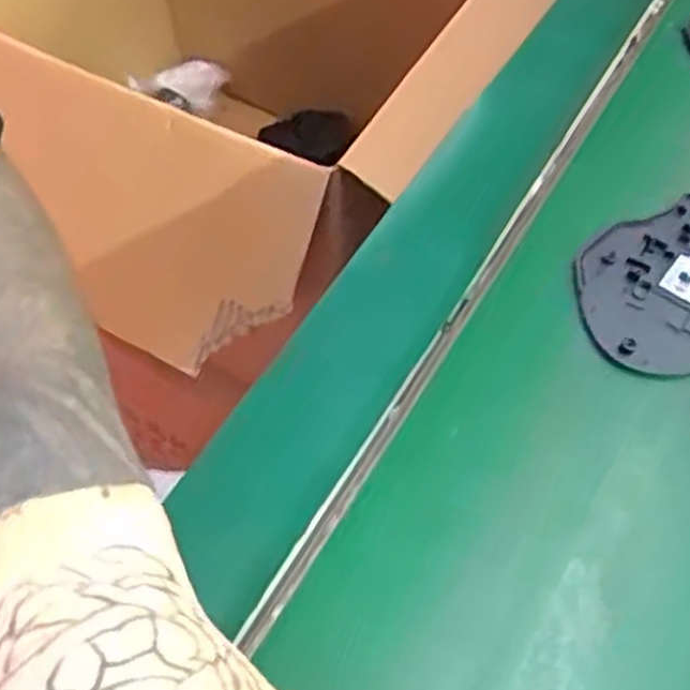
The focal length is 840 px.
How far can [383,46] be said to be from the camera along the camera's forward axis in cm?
96.8

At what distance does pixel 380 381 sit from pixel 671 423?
13.1cm

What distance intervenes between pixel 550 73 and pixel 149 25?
0.87 m

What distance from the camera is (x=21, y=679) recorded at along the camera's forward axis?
0.20 metres

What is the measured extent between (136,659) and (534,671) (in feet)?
0.46

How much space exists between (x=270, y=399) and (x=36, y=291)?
0.13m

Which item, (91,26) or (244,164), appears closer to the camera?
(244,164)

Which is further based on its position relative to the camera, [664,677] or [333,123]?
[333,123]

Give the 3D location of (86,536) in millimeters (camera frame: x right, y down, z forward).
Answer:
(-69, 52, 227)

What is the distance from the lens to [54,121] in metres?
0.66

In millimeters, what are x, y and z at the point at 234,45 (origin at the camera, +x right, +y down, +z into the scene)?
(-144, -390, 1116)

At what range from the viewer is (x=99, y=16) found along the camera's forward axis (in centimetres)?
120.8

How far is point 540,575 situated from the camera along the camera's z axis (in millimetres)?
302

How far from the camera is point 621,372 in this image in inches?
13.57

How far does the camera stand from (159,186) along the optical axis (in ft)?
2.15

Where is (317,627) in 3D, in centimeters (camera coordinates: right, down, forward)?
(-0.9, 9.8, 28.9)

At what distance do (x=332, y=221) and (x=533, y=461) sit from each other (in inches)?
12.09

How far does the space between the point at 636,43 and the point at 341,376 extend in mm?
269

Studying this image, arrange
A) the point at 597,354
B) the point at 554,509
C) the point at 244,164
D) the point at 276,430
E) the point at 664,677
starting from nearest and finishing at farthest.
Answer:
the point at 664,677 < the point at 554,509 < the point at 597,354 < the point at 276,430 < the point at 244,164

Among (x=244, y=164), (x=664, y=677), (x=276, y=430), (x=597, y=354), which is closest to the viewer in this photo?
(x=664, y=677)

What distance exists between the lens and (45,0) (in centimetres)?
122.7

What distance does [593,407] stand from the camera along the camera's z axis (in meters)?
0.34

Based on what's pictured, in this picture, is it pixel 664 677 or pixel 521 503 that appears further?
pixel 521 503
